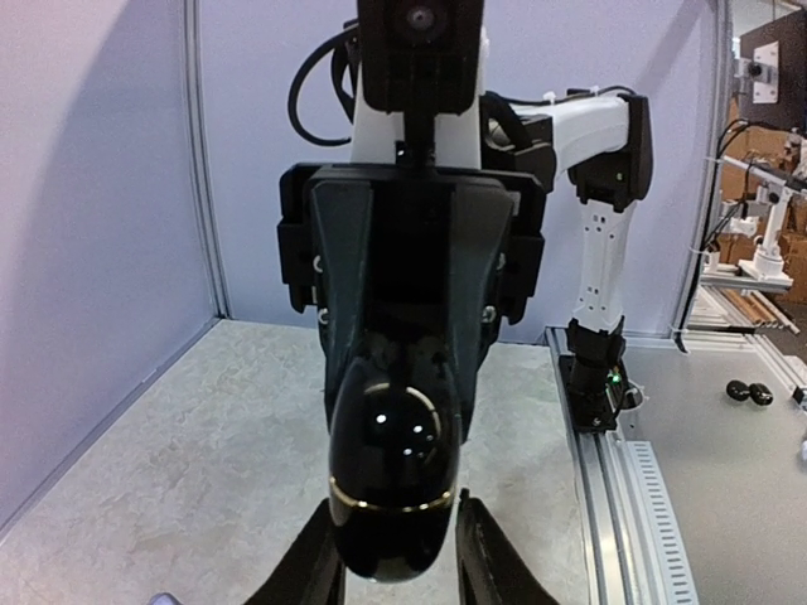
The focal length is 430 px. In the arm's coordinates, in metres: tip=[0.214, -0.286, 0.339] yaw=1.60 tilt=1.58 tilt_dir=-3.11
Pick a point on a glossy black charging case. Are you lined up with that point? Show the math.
Glossy black charging case: at (391, 466)
Spot straight below the gripper: (401, 519)
Offset right in the picture ≈ -0.002 m
Offset up in the picture ≈ -0.009 m (as if seen from straight overhead; perspective puts the point's pixel above the landing spot)
Picture right, in the arm's axes = (cos(yaw), sin(yaw)) = (cos(1.60), sin(1.60)) = (-0.029, 1.000)
Picture up, in the arm's axes = (-sin(yaw), cos(yaw)) = (-1.000, -0.029)
Move = offset right × picture right + offset up × picture up = -0.002 × (-0.029, 1.000) + (-0.009) × (-1.000, -0.029) = (0.009, -0.002) m
Target = tip + move = (0.214, -0.286) + (0.009, -0.002) = (0.223, -0.288) m
Length of the move = √(0.009² + (-0.002)²) = 0.009 m
Lined up (within 0.02 m)? 0.009 < 0.02, so yes
